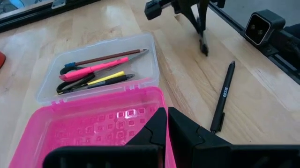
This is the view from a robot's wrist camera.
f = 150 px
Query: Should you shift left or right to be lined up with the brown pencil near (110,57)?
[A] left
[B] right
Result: A
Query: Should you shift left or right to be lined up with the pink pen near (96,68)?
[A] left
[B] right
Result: A
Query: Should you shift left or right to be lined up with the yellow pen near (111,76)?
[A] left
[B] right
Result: A
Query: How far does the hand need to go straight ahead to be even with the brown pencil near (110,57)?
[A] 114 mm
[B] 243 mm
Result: B
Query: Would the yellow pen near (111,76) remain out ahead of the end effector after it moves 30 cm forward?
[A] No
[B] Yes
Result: A
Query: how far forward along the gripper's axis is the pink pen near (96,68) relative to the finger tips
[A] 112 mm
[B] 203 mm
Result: B
